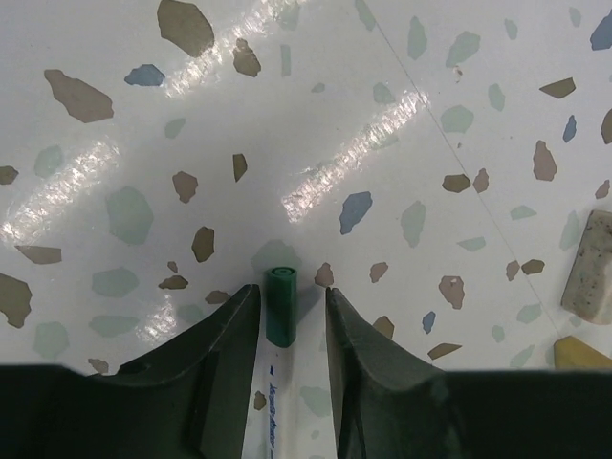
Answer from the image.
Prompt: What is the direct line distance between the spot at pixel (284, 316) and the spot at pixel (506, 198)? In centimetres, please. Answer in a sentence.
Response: The estimated distance from the spot at pixel (506, 198) to the spot at pixel (284, 316) is 11.4 cm.

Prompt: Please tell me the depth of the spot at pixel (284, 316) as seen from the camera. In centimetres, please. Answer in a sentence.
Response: In camera coordinates, the spot at pixel (284, 316) has a depth of 14.9 cm.

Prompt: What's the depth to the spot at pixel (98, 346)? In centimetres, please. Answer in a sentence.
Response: The spot at pixel (98, 346) has a depth from the camera of 14.2 cm.

